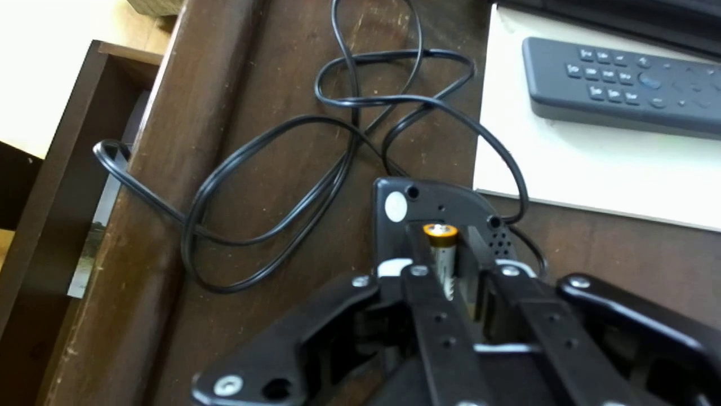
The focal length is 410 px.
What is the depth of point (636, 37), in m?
0.240
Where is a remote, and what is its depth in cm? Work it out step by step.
Pixel: (612, 88)
Opposite edges: (616, 127), (627, 52)
Span in pixels = sqrt((627 - 616)^2 + (127 - 52)^2) = 76 px
Physical span: about 4.2 cm
Distance = focal length * physical span / span in pixels = 410 * 4.2 / 76 = 22.7 cm
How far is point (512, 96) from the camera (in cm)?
23.7
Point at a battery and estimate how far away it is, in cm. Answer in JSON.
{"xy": [441, 233], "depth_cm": 16.3}
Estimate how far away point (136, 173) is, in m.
0.193
